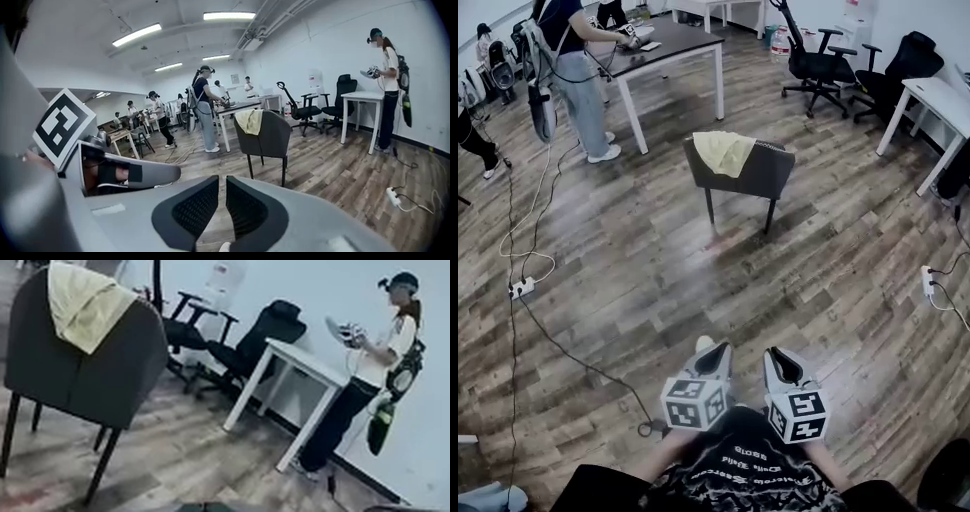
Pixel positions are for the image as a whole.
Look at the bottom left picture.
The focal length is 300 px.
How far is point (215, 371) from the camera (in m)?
3.187
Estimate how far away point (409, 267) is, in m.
2.280
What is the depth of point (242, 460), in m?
1.828
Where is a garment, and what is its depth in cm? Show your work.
Location: (91, 307)
Edges: (47, 283), (114, 326)
Span in pixels = √((114 − 47)² + (326 − 283)²) = 80 px
Real span ≈ 17.0 cm
Depth = focal length × real span / span in pixels = 300 × 17.0 / 80 = 63.8 cm
